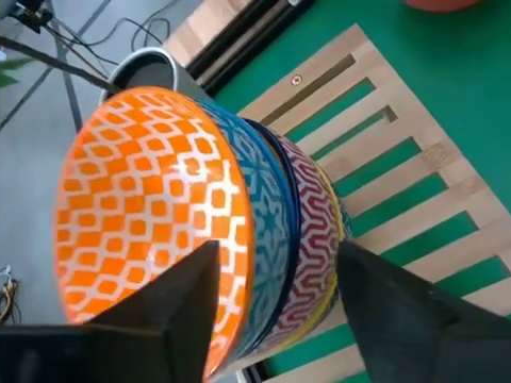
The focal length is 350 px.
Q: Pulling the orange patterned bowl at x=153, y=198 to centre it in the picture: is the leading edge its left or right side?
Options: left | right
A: right
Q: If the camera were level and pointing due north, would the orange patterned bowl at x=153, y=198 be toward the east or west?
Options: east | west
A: west
